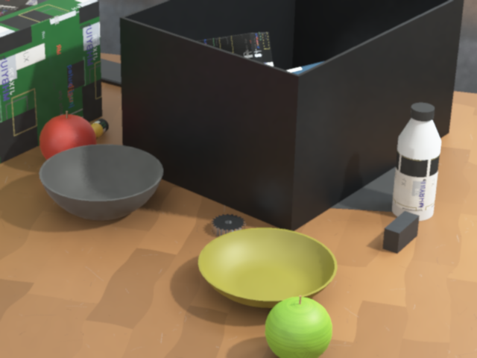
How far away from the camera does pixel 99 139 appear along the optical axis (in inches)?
72.73

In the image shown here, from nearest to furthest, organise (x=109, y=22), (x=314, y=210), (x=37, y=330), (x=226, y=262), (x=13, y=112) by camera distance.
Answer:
1. (x=37, y=330)
2. (x=226, y=262)
3. (x=314, y=210)
4. (x=13, y=112)
5. (x=109, y=22)

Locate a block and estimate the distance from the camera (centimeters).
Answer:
(400,232), 156.7 centimeters

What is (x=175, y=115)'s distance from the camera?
1.68m

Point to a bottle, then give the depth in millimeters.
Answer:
(417, 164), 1614 millimeters

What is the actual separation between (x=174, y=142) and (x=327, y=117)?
0.23 metres

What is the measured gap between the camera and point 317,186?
163.4cm

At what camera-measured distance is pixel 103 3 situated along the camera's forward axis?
235.2cm

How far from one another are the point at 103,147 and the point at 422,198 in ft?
1.44

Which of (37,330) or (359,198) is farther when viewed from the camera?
(359,198)

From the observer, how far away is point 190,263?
154.6 centimetres

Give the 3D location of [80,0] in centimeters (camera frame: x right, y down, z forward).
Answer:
(-23.2, -26.2, 183.1)

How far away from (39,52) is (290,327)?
644mm

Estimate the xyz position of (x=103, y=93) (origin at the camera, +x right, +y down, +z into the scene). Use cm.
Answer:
(-21.5, -13.6, 199.6)

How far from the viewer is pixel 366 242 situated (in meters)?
1.60

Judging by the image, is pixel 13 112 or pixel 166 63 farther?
pixel 13 112

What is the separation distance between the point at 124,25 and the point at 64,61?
0.17m

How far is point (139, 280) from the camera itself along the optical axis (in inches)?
59.45

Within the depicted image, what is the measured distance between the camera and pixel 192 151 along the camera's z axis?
168.2 centimetres
